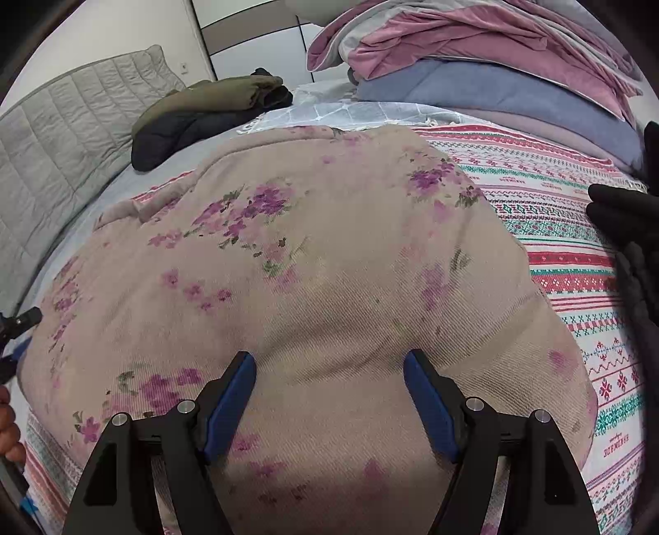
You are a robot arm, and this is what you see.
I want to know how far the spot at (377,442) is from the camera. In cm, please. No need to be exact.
Its depth is about 8 centimetres.
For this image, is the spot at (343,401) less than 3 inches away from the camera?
no
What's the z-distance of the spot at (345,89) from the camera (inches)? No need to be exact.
Roughly 25 inches from the viewpoint.
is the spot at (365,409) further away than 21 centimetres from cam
no
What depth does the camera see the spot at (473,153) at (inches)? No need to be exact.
It's roughly 11 inches from the lens.
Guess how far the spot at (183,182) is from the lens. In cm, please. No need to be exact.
That's 20 centimetres.
